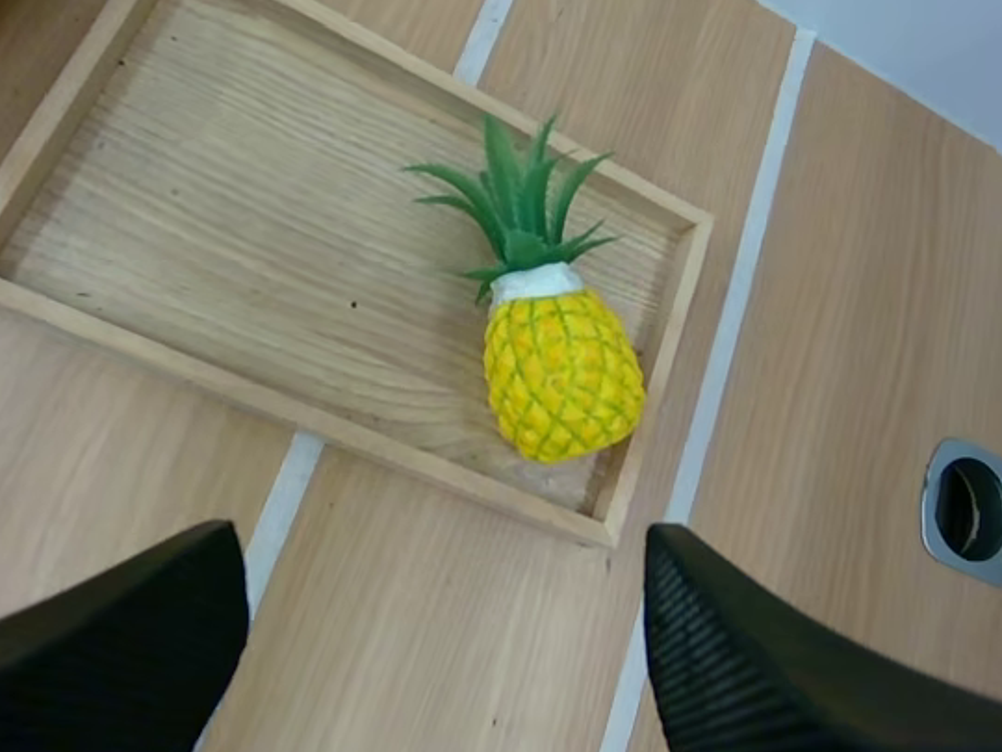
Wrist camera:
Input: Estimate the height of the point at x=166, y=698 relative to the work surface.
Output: 7.4in
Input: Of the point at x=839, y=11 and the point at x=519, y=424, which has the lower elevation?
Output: the point at x=839, y=11
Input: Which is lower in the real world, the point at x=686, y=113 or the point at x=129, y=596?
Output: the point at x=686, y=113
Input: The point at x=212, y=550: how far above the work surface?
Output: 7.1in
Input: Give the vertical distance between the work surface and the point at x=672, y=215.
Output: 0.8in
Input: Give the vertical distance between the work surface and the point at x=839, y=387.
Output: 0.0in
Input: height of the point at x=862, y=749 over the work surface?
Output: 9.8in
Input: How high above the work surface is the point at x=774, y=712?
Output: 9.3in
